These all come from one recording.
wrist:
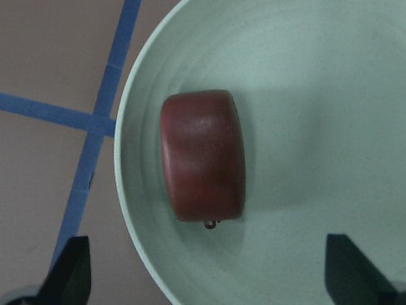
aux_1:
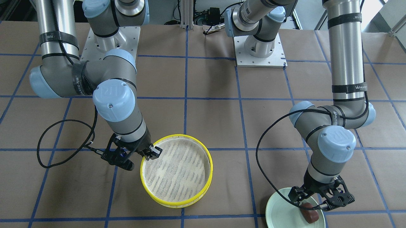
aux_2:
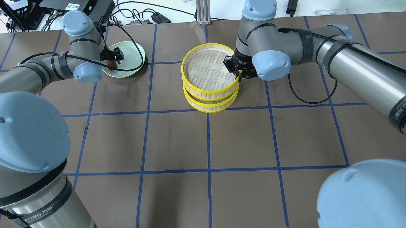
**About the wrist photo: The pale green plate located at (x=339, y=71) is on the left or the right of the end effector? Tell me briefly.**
Right, I think.

